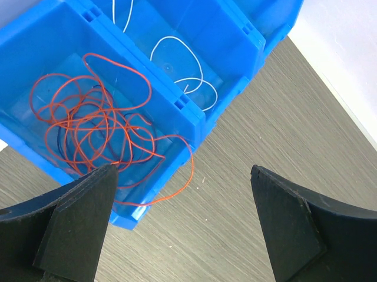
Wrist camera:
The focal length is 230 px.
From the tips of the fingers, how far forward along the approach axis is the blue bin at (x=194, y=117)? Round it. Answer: approximately 5 inches
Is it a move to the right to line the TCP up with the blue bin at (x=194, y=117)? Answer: yes
